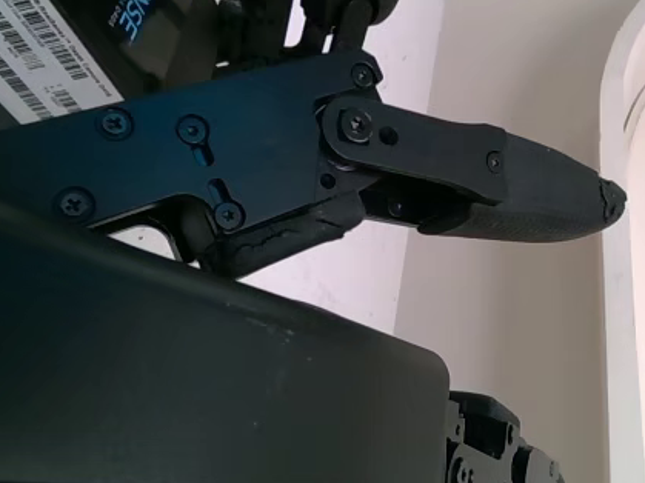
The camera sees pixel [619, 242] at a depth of 61.4 centimetres.
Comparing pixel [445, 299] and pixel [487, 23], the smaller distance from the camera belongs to pixel [445, 299].
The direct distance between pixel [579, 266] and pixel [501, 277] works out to 9.7 centimetres.
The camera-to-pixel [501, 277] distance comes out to 74.7 centimetres.
